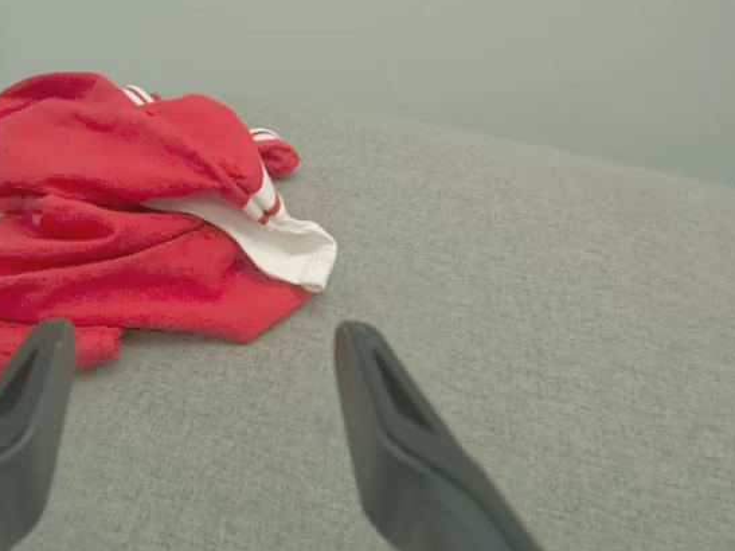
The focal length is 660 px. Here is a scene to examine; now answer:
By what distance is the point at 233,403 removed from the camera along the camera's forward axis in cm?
22.9

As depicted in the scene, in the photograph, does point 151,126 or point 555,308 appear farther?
point 555,308

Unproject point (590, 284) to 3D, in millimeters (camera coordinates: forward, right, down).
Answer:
(335, 98, 4)

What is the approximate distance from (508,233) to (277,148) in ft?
0.412

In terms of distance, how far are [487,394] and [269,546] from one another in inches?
4.11

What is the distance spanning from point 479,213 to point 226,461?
0.216 meters

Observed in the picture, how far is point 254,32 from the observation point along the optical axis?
29.73 inches

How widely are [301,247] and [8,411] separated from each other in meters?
0.203

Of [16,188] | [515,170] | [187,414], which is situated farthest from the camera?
[515,170]

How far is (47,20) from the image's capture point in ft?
2.474

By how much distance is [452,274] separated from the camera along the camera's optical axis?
1.051ft

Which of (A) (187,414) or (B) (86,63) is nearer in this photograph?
(A) (187,414)

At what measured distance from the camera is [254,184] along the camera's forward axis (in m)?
0.252

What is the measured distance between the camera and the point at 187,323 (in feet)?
0.790

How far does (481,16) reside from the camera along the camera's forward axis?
74.2 cm

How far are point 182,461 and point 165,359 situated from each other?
0.047 metres

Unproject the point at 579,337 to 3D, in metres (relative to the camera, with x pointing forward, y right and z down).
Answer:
(0.300, 0.084, 0.026)

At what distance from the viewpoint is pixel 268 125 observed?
44.4 centimetres

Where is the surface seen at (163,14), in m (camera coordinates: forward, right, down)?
(0.746, -0.234, -0.309)

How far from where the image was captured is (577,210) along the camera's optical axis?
402 mm

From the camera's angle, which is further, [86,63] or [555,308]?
[86,63]

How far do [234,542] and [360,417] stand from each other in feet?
0.390

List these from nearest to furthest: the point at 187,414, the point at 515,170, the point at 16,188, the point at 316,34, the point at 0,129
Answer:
the point at 187,414, the point at 16,188, the point at 0,129, the point at 515,170, the point at 316,34
